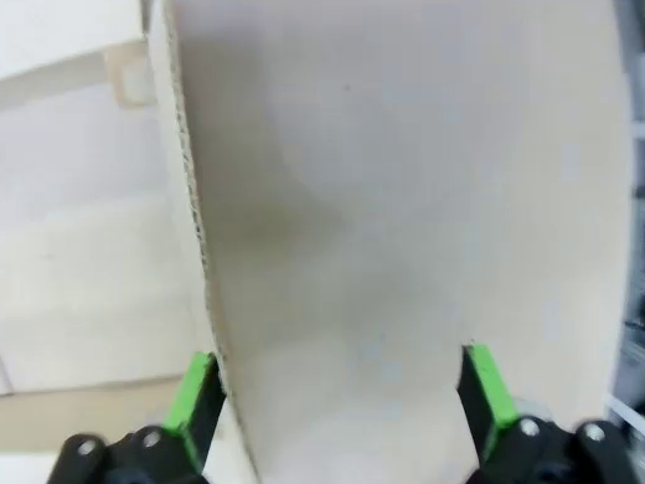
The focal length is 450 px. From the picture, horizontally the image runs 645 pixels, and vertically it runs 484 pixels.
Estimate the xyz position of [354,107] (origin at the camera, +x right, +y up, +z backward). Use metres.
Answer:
(0.024, 0.101, -0.329)

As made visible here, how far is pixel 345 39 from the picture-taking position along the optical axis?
1.035 ft

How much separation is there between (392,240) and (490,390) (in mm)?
252

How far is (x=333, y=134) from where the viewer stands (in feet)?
1.086

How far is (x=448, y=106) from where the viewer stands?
1.118 feet

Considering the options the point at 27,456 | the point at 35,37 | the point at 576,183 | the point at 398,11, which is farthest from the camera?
the point at 576,183

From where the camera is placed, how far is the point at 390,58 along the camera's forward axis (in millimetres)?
324

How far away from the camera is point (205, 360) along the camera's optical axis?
0.134m

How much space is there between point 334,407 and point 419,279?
0.454ft

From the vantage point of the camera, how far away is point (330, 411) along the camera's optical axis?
38.9cm

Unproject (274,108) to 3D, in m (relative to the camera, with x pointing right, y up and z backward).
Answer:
(-0.035, 0.098, -0.319)

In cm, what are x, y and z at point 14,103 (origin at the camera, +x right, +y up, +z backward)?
(-23.9, 10.6, -28.0)

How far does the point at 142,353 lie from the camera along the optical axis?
343 mm

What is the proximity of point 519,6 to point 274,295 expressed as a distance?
325mm

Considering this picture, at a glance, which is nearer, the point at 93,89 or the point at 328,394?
the point at 93,89

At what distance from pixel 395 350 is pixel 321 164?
0.568 feet

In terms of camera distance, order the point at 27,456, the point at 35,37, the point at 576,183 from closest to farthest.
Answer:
the point at 35,37 → the point at 27,456 → the point at 576,183

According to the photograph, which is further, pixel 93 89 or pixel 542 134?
pixel 542 134

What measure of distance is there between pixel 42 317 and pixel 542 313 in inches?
17.97

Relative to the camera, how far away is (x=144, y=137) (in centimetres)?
30.5

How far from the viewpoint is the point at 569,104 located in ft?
1.179

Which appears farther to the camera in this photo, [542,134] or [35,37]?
[542,134]

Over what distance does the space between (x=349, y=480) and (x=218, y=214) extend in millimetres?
296
